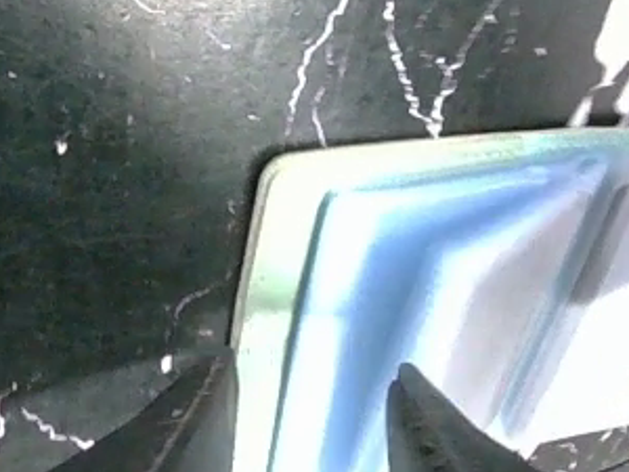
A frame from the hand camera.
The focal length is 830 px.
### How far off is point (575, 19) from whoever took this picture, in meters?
Depth: 0.158 m.

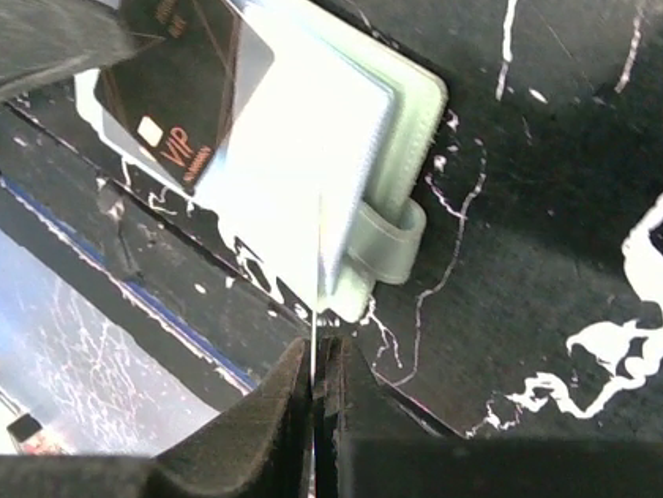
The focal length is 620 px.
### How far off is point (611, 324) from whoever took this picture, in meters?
Depth: 0.167 m.

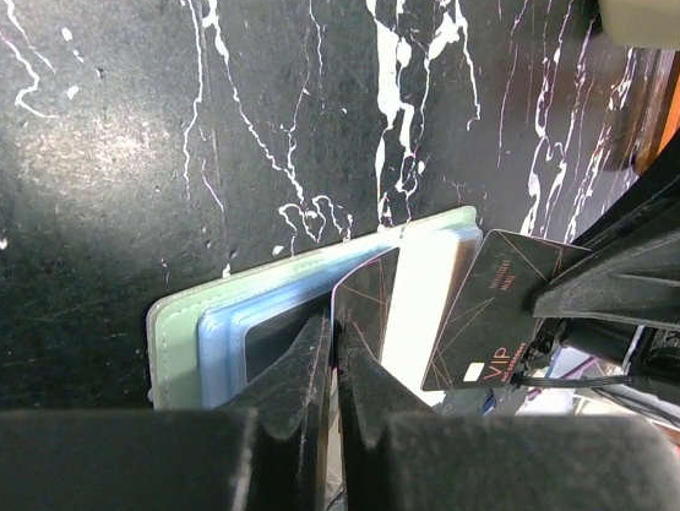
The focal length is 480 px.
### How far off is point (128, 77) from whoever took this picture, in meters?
Depth: 0.092 m.

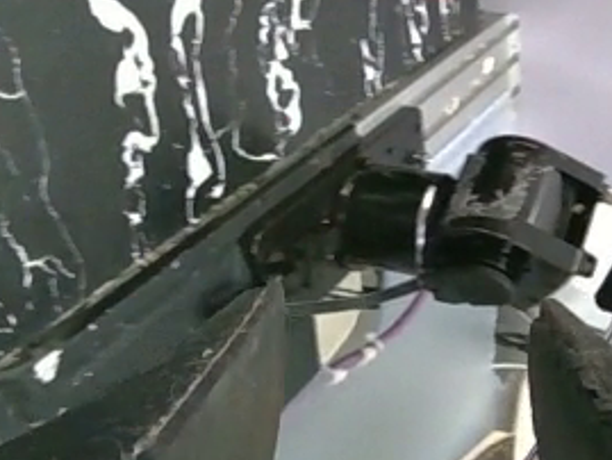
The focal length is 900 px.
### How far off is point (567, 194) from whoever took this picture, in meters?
Depth: 0.461 m.

